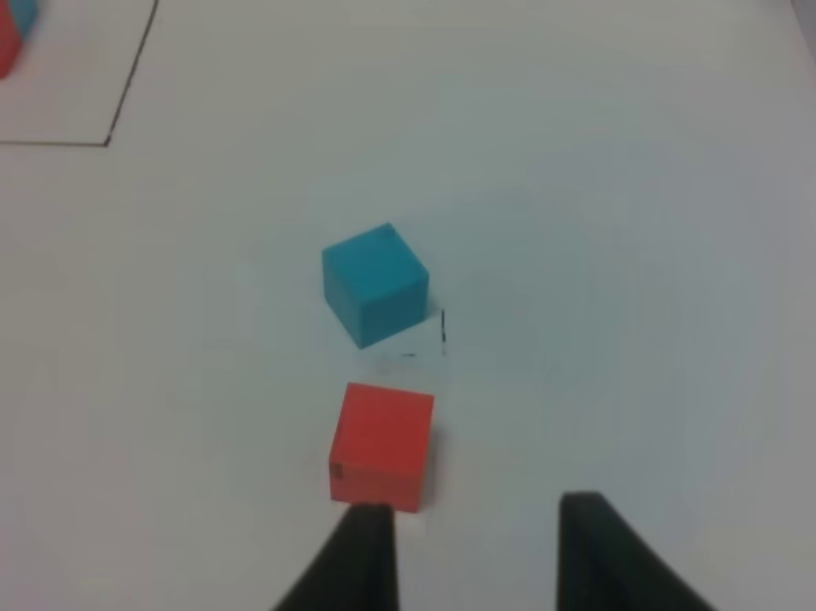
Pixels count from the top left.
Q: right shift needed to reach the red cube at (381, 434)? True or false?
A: false
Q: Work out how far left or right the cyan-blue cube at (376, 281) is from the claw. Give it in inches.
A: From here, 1.0 inches to the left.
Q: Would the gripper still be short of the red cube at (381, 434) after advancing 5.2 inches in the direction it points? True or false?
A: true
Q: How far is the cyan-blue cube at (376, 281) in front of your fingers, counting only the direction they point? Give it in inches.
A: 11.6 inches along the approach axis.
